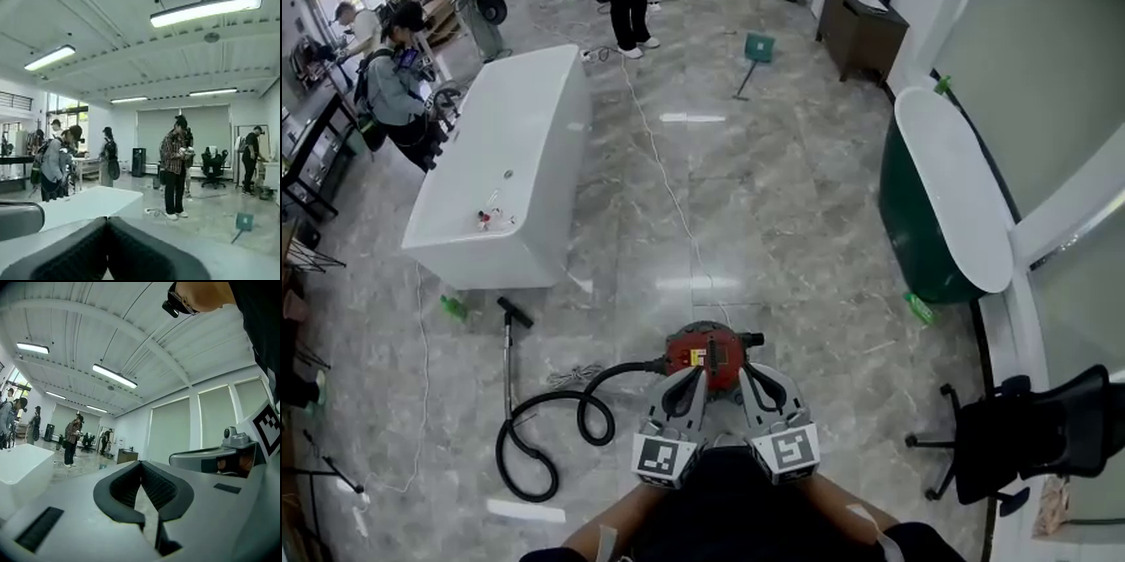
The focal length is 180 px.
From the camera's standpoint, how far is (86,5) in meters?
1.811

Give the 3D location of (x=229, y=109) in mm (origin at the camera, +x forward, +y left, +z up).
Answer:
(4972, -2612, 833)

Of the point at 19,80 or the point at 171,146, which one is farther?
the point at 19,80

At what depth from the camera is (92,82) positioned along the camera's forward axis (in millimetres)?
4598

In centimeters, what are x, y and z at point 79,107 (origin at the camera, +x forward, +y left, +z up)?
(468.6, 166.9, 90.1)

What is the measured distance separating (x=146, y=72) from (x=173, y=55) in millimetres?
940

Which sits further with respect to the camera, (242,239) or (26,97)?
(26,97)

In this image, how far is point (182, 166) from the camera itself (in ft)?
9.397

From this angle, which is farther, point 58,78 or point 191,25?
point 58,78

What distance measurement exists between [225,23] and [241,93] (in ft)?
10.382

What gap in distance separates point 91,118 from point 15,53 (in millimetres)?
2591

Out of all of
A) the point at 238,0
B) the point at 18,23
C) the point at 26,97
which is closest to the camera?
the point at 238,0

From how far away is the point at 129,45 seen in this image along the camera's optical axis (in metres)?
2.856

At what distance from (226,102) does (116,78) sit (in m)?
3.137

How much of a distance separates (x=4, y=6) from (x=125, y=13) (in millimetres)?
1526

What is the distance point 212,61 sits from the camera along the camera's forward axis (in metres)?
3.510

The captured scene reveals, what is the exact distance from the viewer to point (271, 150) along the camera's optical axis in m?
4.416

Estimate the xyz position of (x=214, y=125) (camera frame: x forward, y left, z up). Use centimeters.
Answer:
(504.8, -215.0, 40.4)

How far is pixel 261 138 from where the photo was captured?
4.483 meters

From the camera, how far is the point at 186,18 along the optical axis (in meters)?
1.720

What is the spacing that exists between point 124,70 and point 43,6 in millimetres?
2364

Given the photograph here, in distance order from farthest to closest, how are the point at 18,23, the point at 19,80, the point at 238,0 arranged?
the point at 19,80 → the point at 18,23 → the point at 238,0

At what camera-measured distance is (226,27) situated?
2.281 metres
